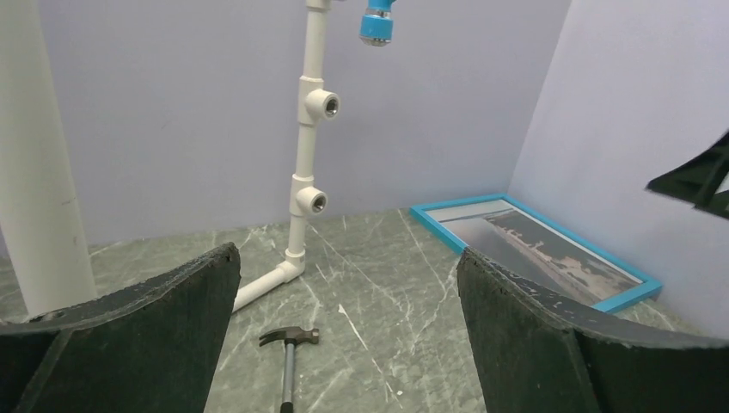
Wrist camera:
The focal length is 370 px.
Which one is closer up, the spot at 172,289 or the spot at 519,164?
the spot at 172,289

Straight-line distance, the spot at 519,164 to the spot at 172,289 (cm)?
My estimate is 107.8 cm.

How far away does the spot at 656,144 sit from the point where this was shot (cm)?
The camera is 74.3 cm from the spot at 656,144.

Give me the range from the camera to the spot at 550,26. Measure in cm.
87.7 cm.

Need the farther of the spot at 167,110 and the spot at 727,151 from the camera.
The spot at 167,110 is farther.

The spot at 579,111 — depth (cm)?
It's 87.5 cm away.

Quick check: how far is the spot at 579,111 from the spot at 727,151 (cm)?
It's about 52.8 cm.

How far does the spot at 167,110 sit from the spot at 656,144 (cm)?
The distance is about 92.9 cm.

